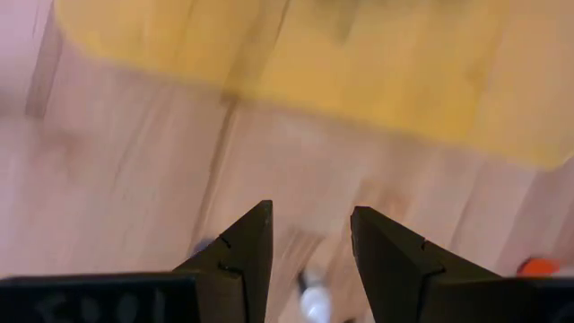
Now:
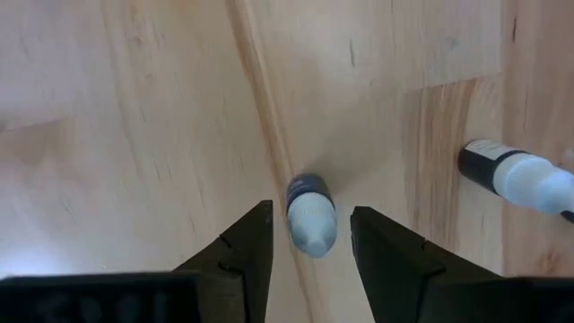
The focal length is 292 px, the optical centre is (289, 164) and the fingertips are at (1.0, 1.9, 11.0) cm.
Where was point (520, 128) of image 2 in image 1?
[338, 270]
